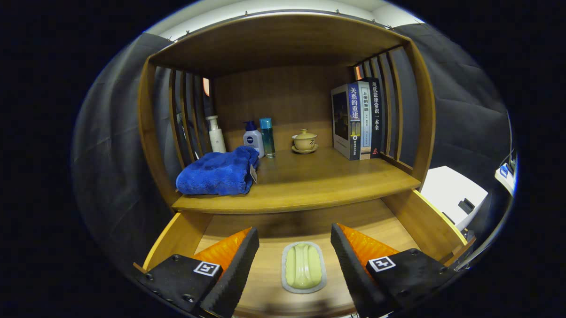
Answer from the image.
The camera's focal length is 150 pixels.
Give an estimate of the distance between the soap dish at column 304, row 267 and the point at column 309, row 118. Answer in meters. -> Approximately 0.534 meters.
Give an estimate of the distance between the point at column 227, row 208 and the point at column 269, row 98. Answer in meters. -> Approximately 0.463 meters.
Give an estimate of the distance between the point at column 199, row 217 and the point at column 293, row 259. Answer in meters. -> Approximately 0.255 meters.
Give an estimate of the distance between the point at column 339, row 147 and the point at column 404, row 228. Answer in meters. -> Approximately 0.361 meters.
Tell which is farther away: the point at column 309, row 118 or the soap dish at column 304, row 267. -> That would be the point at column 309, row 118.
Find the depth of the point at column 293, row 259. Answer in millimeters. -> 227 millimeters.
